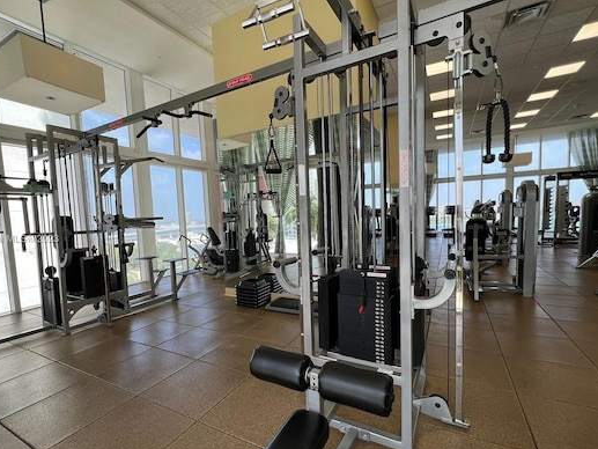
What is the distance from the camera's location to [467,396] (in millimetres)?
2110

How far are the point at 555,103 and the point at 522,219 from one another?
5.83 m

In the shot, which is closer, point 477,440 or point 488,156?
point 477,440

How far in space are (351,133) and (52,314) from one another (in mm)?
3925

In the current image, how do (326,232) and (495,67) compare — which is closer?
(495,67)

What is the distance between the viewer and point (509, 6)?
4.31 metres

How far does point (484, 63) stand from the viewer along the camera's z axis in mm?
1570

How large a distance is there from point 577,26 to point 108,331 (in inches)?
300

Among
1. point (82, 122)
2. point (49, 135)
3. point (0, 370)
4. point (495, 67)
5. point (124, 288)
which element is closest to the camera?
point (495, 67)

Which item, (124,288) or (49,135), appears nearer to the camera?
(49,135)

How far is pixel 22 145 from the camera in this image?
14.6ft

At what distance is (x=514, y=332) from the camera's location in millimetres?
3171

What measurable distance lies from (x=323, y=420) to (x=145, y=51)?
20.0 feet

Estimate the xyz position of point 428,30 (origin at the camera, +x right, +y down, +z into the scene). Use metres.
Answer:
(0.60, -0.90, 1.54)

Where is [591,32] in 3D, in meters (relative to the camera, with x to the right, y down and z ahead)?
(4.40, -2.87, 5.11)

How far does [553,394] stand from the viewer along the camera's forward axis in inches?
83.7

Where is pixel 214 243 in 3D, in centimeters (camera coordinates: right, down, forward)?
(-195, 46, 692)

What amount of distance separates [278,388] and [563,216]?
1118 centimetres

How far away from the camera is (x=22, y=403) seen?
2062 mm

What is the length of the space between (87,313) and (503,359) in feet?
16.5

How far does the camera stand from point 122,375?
2440 millimetres

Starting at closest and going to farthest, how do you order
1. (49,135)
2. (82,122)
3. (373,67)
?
1. (373,67)
2. (49,135)
3. (82,122)

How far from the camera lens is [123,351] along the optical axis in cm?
290
